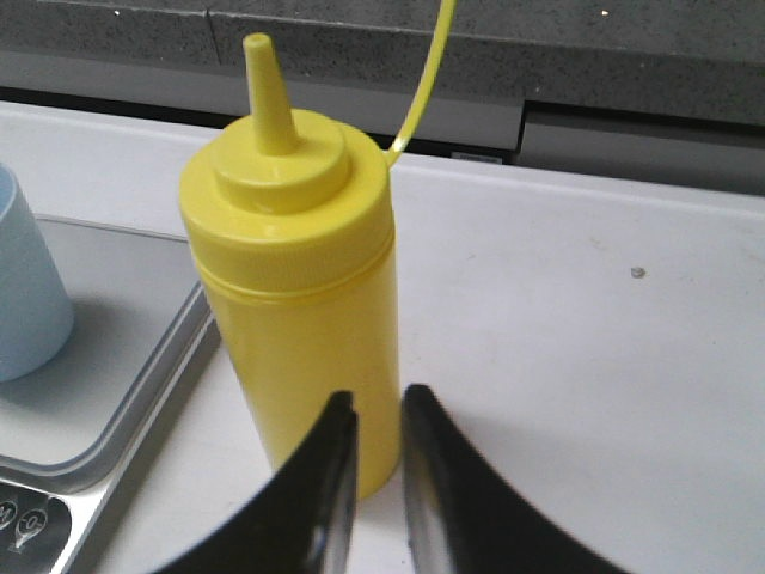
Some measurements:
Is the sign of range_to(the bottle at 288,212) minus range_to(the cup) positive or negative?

Negative.

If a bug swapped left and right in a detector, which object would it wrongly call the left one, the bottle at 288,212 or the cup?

The bottle.

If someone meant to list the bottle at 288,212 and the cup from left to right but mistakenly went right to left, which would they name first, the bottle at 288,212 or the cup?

The bottle.

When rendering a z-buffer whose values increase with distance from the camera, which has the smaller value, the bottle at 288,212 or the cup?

The bottle.

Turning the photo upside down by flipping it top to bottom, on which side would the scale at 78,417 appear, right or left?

Left.

